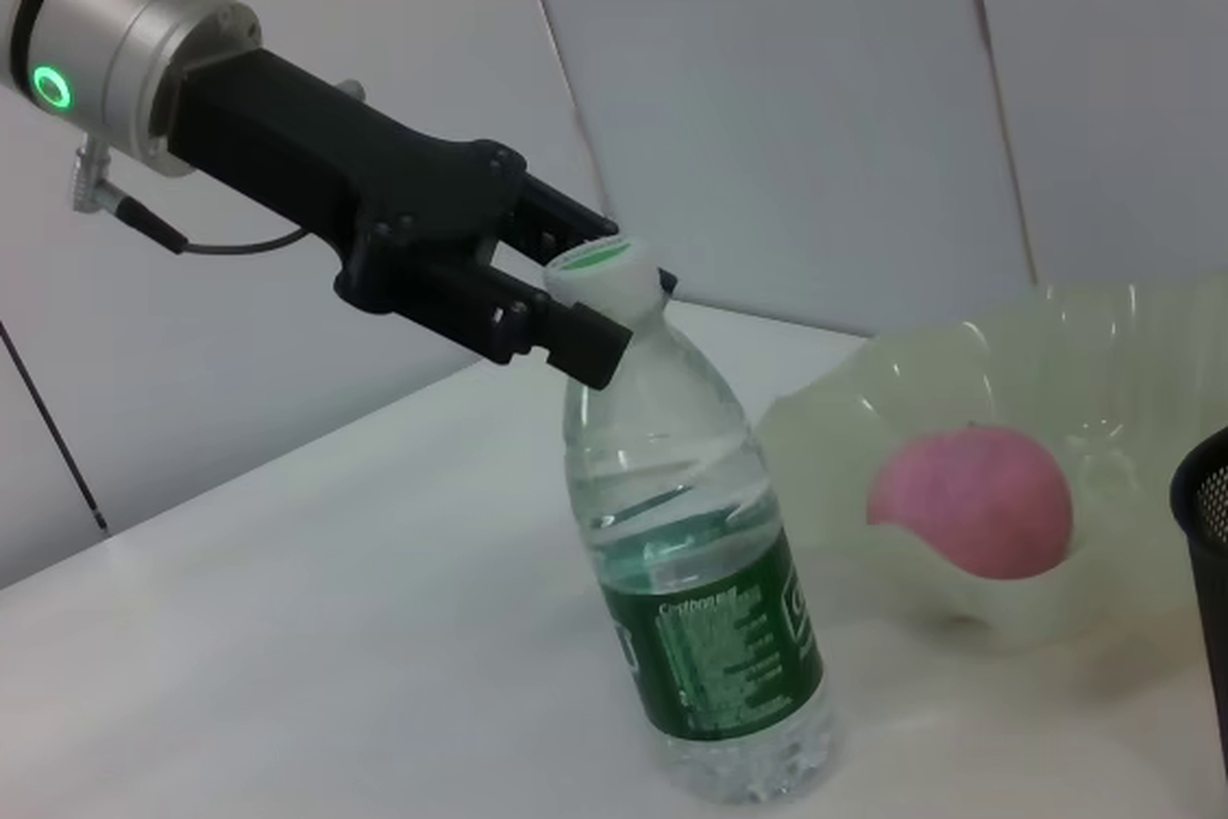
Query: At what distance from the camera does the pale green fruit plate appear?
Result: In this image, the depth of the pale green fruit plate is roughly 54.4 cm.
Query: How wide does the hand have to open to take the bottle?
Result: A grasp on the bottle requires a jaw opening of about 5.7 cm.
